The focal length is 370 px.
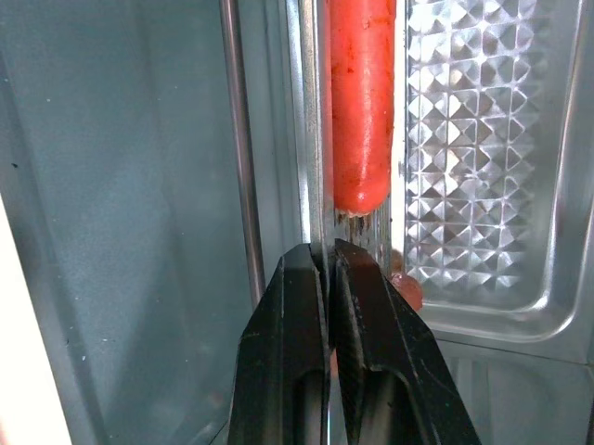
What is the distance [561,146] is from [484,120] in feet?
0.135

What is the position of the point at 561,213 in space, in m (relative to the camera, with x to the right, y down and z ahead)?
(0.150, -0.005, 0.202)

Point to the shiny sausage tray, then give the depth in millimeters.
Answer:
(483,186), 214 millimeters

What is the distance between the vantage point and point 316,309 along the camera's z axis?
0.067m

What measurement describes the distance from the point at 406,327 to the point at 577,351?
8.57 inches

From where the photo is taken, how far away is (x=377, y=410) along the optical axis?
0.061 meters

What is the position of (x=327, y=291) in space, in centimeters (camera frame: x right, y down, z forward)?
(0.8, 1.6, 8.2)

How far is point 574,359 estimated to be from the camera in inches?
8.45

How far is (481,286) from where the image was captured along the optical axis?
23.1 centimetres

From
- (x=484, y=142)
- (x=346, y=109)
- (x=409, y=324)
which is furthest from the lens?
(x=484, y=142)

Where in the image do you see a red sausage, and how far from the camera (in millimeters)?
(361, 103), 100 millimeters

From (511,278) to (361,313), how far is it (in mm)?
198

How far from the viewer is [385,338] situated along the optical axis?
0.062m

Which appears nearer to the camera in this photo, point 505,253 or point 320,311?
point 320,311

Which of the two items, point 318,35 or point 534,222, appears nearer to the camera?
point 318,35

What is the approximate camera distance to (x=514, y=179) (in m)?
0.208

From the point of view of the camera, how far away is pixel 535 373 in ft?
0.739

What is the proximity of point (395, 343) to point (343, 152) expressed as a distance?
5.9 centimetres

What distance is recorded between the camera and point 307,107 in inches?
3.06
